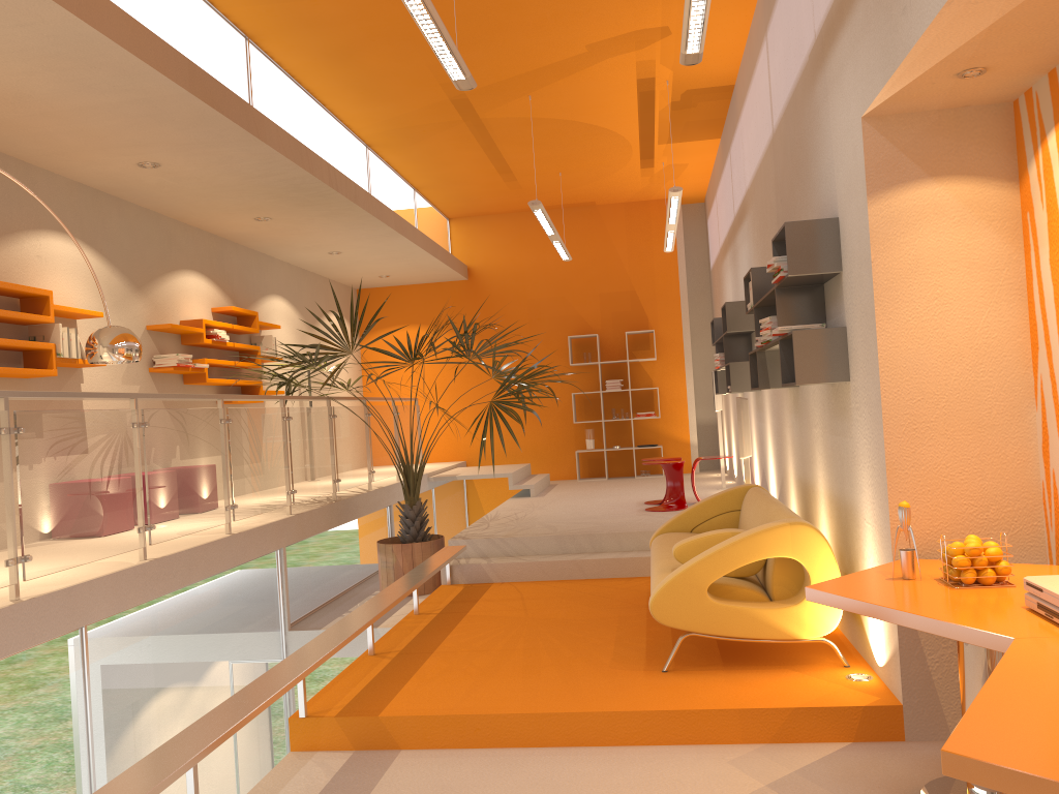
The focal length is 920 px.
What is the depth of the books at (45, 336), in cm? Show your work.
Edge pixels: (28, 335), (62, 335)
Real size ≈ 22.8 cm
Size in the image = 62 - 28 = 34 px
Depth = focal length × real size / size in the image = 920 × 22.8 / 34 = 616.9 cm
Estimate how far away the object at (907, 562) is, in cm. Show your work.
Edge pixels: (906, 548), (908, 579)
Real size ≈ 11.5 cm
Size in the image = √((908 - 906)² + (579 - 548)²) = 31 px
Depth = focal length × real size / size in the image = 920 × 11.5 / 31 = 341.3 cm
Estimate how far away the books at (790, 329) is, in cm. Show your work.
Edge pixels: (770, 333), (825, 324)
Real size ≈ 28.2 cm
Size in the image = √((825 - 770)² + (333 - 324)²) = 56 px
Depth = focal length × real size / size in the image = 920 × 28.2 / 56 = 463.3 cm
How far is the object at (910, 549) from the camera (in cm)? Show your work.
Edge pixels: (900, 501), (912, 579)
Real size ≈ 29.0 cm
Size in the image = √((912 - 900)² + (579 - 501)²) = 79 px
Depth = focal length × real size / size in the image = 920 × 29.0 / 79 = 337.7 cm
